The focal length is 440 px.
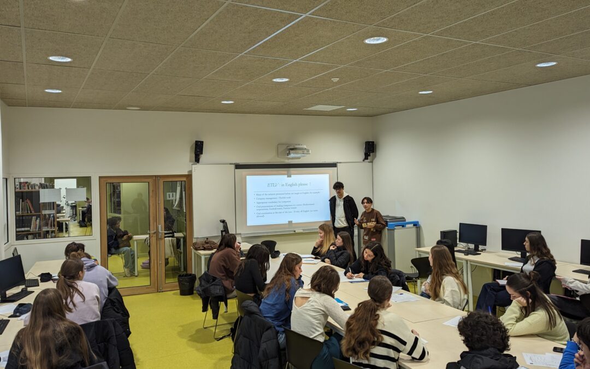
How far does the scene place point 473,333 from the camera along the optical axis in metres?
2.52

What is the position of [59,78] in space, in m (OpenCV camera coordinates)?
(-2.63, -1.18, 4.97)

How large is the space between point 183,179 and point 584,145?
243 inches

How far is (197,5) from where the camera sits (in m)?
2.87

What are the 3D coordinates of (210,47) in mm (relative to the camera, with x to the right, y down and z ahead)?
(-740, -1189, 3873)

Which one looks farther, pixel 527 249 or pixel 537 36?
pixel 527 249

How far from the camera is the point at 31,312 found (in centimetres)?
281

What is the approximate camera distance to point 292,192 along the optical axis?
28.6 feet

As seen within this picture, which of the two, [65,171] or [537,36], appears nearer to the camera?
[537,36]

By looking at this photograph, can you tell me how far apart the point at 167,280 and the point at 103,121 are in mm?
2979

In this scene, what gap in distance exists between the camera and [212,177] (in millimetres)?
8023

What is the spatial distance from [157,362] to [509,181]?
5295mm

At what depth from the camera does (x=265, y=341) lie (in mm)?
3404

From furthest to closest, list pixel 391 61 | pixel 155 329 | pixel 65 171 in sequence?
pixel 65 171, pixel 155 329, pixel 391 61

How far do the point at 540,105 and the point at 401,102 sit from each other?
6.94 ft

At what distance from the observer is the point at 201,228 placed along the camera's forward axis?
7.92 meters

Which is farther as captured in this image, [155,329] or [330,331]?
[155,329]

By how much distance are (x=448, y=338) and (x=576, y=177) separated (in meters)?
3.65

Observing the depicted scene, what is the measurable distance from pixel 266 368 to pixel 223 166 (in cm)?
513

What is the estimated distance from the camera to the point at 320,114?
28.8 feet

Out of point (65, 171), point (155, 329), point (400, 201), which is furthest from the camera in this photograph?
point (400, 201)

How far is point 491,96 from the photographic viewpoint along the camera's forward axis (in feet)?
22.0

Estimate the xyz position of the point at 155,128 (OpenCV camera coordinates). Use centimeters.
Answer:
(-243, -98, 775)
